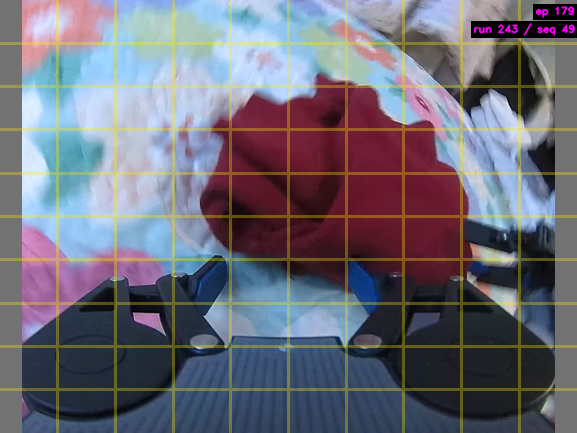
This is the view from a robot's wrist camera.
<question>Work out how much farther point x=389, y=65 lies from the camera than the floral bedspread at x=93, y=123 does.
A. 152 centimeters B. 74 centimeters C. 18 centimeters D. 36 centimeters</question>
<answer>D</answer>
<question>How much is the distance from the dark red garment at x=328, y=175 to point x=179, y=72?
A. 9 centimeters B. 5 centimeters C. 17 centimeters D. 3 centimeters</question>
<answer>C</answer>
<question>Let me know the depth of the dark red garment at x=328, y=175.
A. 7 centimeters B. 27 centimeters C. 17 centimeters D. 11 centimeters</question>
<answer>C</answer>
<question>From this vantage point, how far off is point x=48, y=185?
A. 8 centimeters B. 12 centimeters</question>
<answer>B</answer>
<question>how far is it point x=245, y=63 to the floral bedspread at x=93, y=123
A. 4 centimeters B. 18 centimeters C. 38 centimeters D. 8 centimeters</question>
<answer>B</answer>
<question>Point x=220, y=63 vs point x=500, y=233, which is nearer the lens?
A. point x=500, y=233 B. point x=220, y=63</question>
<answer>A</answer>
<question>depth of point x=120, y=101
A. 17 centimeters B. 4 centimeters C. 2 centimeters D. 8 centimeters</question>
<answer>A</answer>
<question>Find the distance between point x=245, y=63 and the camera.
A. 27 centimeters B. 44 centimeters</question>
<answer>A</answer>
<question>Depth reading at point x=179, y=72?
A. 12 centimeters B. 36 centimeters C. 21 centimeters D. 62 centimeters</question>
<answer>C</answer>
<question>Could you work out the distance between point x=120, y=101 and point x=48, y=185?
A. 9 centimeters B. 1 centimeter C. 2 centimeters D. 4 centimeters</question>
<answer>A</answer>
